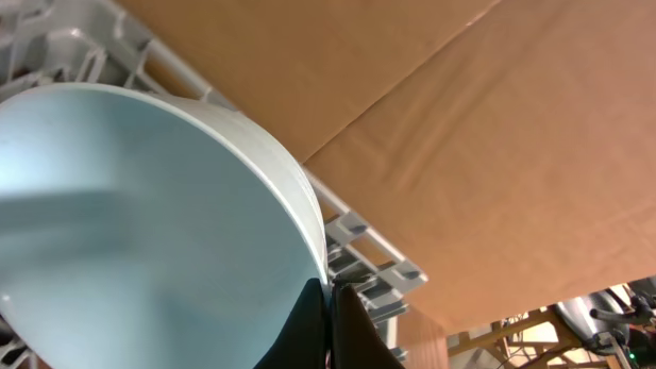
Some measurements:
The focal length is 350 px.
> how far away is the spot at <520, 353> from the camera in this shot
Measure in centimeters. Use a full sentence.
The distance between the lens and the spot at <520, 353> is 190.6 cm.
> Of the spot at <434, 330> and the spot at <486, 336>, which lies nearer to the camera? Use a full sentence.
Weighing the spot at <434, 330> against the spot at <486, 336> for camera distance, the nearer is the spot at <434, 330>.
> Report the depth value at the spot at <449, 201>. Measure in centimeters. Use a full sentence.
In camera coordinates, the spot at <449, 201> has a depth of 40.8 cm.
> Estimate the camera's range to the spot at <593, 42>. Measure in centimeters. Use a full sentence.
Measured from the camera, the spot at <593, 42> is 28.0 cm away.
